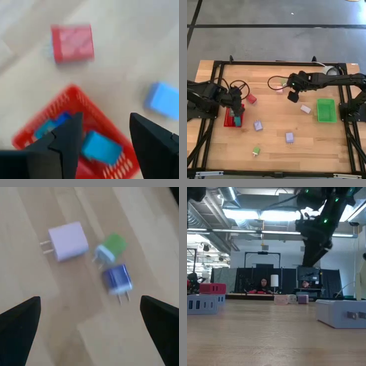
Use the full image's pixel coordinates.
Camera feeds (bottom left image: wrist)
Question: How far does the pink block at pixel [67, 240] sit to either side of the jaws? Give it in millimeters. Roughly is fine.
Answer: 24 mm to the left

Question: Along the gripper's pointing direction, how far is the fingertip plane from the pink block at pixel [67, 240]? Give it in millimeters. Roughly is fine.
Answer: 113 mm

